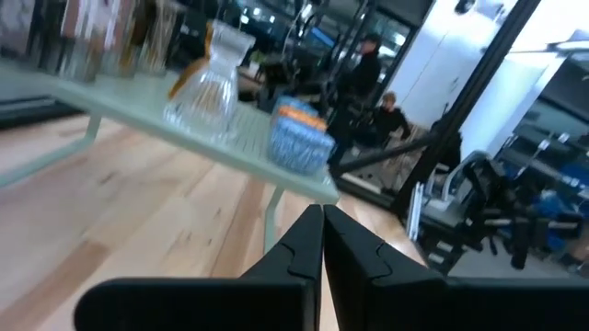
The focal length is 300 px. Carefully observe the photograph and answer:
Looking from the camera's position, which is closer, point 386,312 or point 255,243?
point 386,312

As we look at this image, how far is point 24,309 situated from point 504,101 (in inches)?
174.94

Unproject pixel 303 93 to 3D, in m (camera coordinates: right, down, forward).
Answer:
(0.013, -0.143, 0.564)

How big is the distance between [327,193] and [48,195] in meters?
0.29

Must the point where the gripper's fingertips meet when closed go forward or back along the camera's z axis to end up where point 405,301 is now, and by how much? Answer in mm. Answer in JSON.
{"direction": "back", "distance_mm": 66}

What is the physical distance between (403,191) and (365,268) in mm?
775

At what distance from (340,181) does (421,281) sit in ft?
2.53

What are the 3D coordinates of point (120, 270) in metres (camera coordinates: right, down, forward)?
(-0.158, 0.091, 0.264)

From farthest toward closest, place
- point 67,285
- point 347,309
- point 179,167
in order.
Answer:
point 179,167
point 67,285
point 347,309

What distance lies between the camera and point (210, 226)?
15.31 inches

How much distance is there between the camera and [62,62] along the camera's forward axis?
22.8cm

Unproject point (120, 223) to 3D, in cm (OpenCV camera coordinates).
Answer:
(-19.1, 5.9, 32.0)

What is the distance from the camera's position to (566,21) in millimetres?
3045

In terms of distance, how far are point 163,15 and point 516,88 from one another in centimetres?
429.5

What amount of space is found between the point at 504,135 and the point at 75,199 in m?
4.36

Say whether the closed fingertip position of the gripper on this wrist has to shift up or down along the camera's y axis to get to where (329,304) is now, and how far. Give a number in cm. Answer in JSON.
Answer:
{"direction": "down", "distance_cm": 13.9}

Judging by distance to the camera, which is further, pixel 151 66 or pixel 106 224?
pixel 151 66

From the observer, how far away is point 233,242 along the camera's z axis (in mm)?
378

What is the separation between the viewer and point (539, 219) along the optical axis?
69.4cm

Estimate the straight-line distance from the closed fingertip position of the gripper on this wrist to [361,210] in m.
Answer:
0.64

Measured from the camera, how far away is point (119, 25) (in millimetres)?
277

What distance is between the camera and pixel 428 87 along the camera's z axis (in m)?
3.65

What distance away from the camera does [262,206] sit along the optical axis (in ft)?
1.68

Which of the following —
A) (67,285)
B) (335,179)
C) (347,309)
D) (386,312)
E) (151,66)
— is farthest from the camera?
(335,179)

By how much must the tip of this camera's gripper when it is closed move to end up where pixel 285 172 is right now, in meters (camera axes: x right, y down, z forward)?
(-0.020, -0.016, 0.163)

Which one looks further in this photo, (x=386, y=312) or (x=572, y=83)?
(x=572, y=83)

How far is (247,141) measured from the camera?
303 mm
